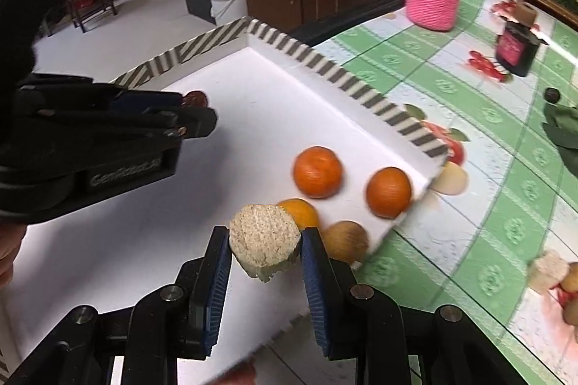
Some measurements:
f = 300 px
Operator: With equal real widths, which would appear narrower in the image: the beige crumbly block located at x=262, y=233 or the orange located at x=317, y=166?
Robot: the orange
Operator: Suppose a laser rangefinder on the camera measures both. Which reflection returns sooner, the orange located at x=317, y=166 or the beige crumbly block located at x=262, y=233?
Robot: the beige crumbly block
